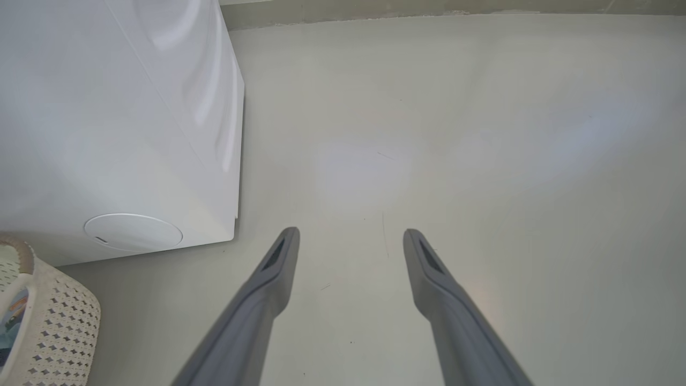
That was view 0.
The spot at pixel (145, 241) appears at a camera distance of 299 mm.
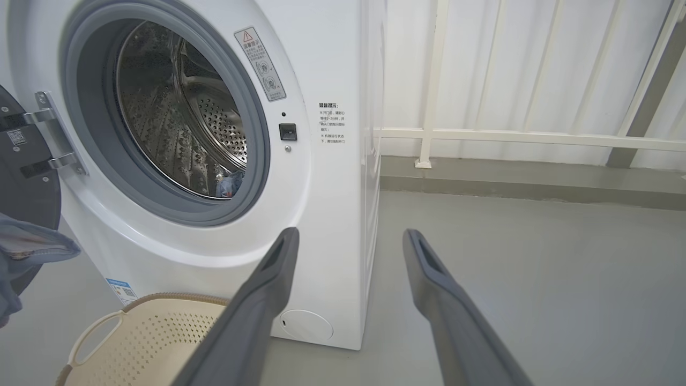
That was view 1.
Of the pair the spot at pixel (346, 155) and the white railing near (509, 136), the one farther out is the white railing near (509, 136).
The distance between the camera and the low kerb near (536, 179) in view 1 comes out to 960 mm.
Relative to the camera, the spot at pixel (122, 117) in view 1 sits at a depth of 428 mm.
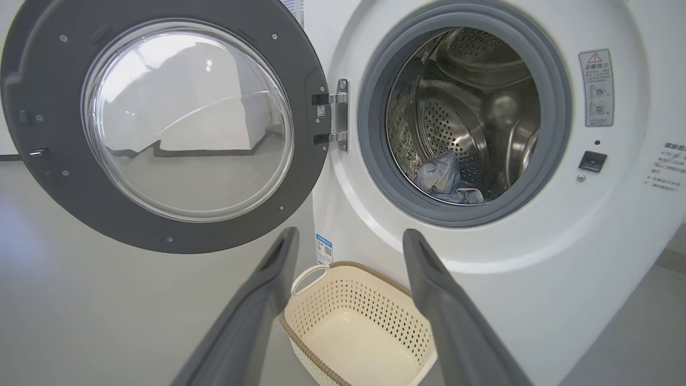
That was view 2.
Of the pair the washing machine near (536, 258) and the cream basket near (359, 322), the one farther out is the cream basket.
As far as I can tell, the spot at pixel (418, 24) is 351 mm from the camera.
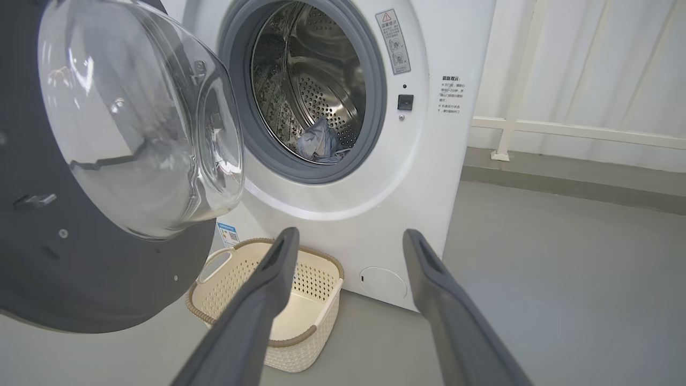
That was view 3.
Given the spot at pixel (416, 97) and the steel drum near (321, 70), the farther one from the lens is the steel drum near (321, 70).
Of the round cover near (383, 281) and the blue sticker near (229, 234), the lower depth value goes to the round cover.
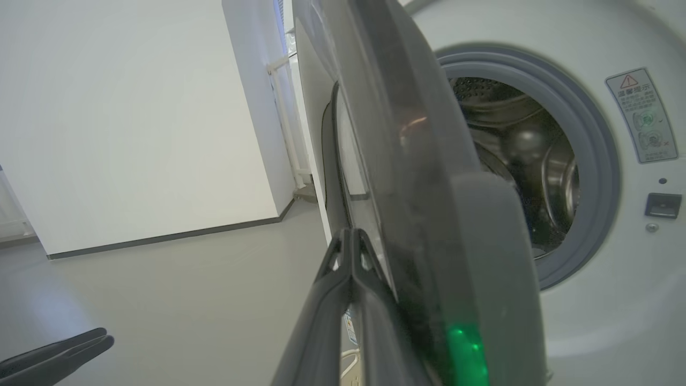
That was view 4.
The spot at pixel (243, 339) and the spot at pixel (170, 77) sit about 1451 mm from each other.
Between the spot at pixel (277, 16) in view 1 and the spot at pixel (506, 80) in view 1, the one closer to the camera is the spot at pixel (277, 16) in view 1.
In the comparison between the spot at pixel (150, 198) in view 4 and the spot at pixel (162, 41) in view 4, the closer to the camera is the spot at pixel (162, 41) in view 4.
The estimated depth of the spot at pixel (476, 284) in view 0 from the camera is 299 mm.
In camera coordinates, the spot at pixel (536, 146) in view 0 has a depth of 390 mm.
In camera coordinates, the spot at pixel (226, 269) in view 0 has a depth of 323 mm.
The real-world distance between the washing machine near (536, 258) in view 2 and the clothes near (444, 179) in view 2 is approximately 241 mm.
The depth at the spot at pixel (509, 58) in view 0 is 491 mm.
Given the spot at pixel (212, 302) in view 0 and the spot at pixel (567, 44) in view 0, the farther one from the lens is the spot at pixel (567, 44) in view 0.
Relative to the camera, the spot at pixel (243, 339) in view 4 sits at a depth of 737 mm.
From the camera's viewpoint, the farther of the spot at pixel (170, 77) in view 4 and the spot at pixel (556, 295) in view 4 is the spot at pixel (170, 77) in view 4.
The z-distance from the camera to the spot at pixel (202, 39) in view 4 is 1400 mm.
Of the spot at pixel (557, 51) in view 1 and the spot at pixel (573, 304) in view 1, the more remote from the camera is the spot at pixel (557, 51) in view 1.
